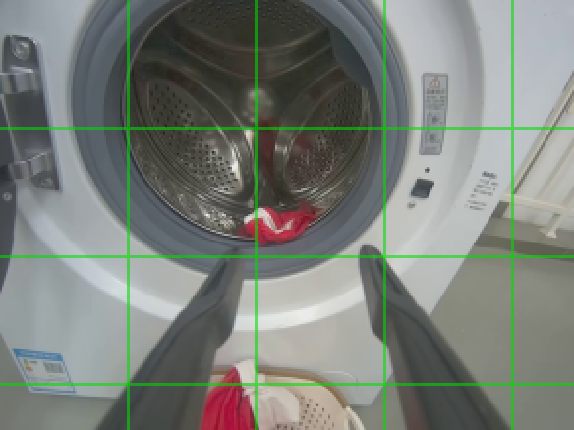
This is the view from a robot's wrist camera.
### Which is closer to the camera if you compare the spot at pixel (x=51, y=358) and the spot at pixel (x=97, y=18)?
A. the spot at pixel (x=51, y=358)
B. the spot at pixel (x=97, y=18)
B.

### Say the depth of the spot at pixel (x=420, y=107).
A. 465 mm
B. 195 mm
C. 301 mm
C.

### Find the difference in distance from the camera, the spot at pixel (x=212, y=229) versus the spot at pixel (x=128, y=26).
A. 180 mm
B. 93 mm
A.

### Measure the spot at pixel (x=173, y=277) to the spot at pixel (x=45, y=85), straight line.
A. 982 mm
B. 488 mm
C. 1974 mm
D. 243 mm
D.

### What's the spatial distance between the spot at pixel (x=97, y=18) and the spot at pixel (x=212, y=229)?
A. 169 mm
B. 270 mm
B.

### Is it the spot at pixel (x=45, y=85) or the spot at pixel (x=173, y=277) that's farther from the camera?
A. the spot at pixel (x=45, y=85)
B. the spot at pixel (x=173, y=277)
B.

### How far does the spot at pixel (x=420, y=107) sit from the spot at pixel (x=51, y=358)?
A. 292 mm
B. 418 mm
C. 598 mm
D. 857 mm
C.

